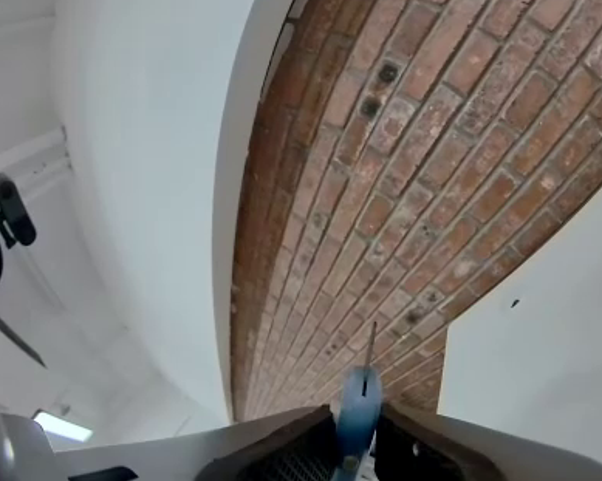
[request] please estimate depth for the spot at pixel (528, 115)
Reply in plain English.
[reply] Somewhere near 263 millimetres.
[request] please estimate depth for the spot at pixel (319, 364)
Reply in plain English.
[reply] Somewhere near 899 millimetres.
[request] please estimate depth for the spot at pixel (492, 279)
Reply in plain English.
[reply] Somewhere near 391 millimetres.
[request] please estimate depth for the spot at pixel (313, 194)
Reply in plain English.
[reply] Somewhere near 568 millimetres.
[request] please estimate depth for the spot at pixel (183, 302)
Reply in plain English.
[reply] Somewhere near 977 millimetres.
